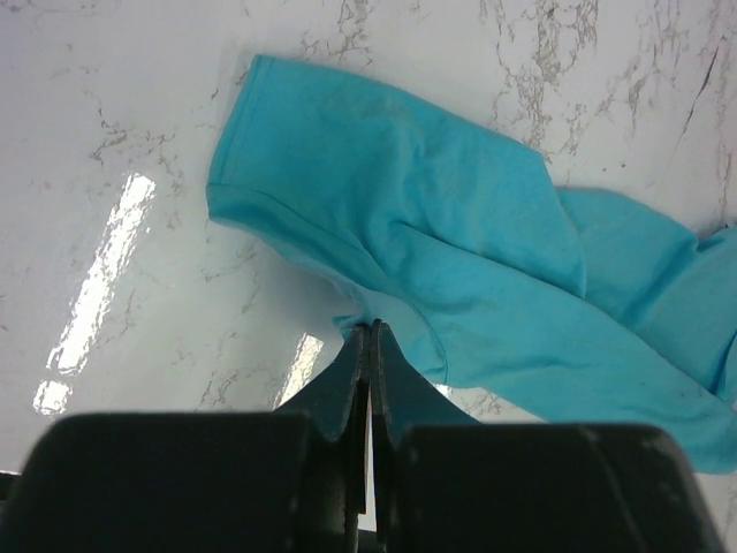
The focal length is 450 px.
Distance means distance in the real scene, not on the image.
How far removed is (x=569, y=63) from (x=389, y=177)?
19.6cm

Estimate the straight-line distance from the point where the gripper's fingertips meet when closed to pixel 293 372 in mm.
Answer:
186

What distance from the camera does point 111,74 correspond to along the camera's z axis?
0.834 feet

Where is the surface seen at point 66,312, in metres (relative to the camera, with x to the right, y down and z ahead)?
(-0.183, 0.020, 0.264)

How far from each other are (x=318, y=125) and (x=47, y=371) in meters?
0.222

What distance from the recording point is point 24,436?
266 mm

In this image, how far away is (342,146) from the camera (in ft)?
0.961

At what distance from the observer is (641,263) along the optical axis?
416mm

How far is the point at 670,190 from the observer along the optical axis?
0.426 meters

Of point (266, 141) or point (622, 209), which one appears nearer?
point (266, 141)

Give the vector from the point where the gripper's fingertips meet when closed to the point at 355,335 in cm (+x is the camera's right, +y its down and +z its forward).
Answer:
(-0.4, -0.2, -1.7)

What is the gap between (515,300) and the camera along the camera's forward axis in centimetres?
33.9

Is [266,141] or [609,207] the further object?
[609,207]

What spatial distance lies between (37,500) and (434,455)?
1.07 inches

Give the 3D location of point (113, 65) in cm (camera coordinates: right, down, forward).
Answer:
(-14.9, -12.1, 25.4)

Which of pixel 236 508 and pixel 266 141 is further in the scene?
pixel 266 141

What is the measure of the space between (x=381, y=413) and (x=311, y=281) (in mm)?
240

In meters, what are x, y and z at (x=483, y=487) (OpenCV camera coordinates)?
(0.007, 0.014, 0.031)

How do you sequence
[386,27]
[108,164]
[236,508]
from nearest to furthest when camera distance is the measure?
[236,508] → [108,164] → [386,27]

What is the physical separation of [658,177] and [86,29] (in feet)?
1.508

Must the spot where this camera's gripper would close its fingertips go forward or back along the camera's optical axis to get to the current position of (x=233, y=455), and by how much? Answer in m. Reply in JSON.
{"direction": "back", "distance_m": 0.117}

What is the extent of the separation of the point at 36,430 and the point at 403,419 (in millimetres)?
291

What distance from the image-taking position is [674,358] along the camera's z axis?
45.7 cm

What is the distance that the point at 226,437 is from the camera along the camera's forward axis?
3.3cm

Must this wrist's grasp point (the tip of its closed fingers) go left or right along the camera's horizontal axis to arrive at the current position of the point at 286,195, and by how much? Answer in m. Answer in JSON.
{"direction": "left", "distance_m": 0.056}

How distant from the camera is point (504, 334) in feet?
1.144

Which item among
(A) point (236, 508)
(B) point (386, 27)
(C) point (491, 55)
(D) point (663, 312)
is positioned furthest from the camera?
(D) point (663, 312)
